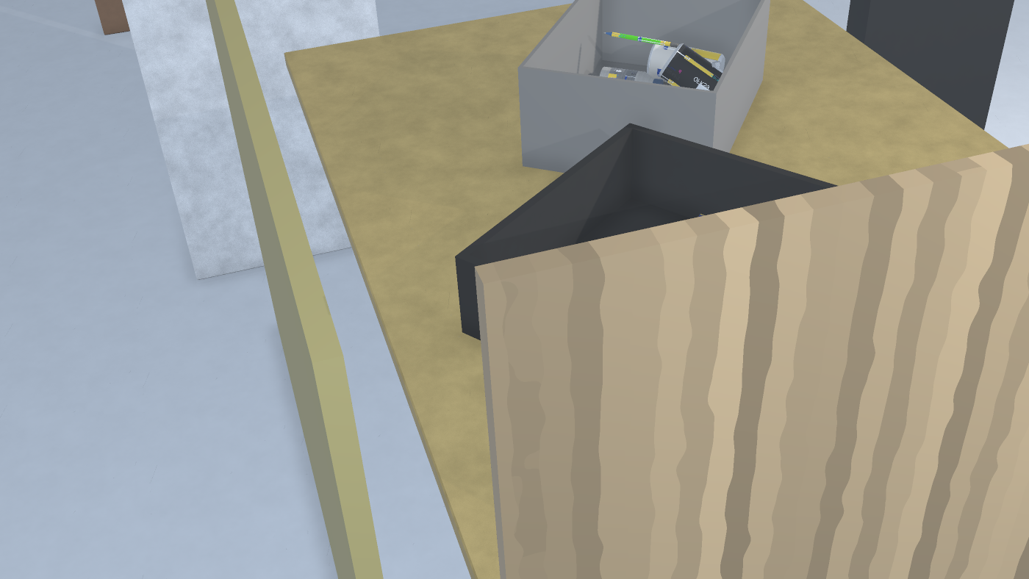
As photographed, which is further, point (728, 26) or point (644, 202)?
point (728, 26)

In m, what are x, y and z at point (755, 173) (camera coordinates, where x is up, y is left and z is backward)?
(0.158, -0.327, -1.514)

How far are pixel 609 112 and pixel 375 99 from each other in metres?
0.508

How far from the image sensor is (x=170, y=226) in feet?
9.449

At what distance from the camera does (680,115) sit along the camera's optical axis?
1616 mm

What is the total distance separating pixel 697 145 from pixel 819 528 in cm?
72.1

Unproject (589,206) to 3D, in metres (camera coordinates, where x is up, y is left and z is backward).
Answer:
(0.118, -0.106, -1.581)

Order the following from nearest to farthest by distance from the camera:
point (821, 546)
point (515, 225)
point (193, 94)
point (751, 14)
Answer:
point (821, 546) < point (515, 225) < point (751, 14) < point (193, 94)

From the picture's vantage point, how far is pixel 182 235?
2844 millimetres

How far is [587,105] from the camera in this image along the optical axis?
5.456ft

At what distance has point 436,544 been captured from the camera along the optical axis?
200.0 centimetres

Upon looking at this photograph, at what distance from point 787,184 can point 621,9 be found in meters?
0.633

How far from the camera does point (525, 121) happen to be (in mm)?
1721

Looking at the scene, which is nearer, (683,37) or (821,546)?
(821,546)

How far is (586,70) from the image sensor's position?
1.980 metres

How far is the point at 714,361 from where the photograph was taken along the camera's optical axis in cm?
80.5

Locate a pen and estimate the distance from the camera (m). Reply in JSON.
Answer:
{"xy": [642, 39], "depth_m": 1.877}

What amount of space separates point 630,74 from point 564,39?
0.144m
